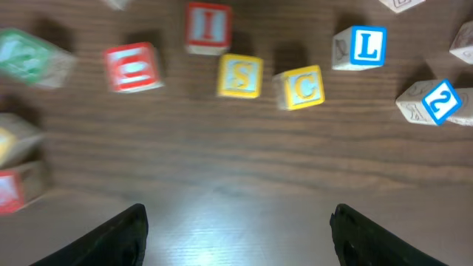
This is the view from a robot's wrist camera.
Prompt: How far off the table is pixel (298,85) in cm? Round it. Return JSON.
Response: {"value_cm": 3}

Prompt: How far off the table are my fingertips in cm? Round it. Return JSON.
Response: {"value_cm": 12}

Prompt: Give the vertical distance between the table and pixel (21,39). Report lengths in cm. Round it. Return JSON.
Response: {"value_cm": 3}

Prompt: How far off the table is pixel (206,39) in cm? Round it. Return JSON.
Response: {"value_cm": 3}

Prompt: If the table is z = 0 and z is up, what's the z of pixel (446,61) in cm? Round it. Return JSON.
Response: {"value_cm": 0}

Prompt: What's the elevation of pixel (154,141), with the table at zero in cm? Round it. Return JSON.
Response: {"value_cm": 0}

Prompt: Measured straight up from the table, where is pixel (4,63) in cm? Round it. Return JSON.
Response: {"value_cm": 3}

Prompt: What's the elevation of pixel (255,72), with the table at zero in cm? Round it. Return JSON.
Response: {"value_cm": 3}

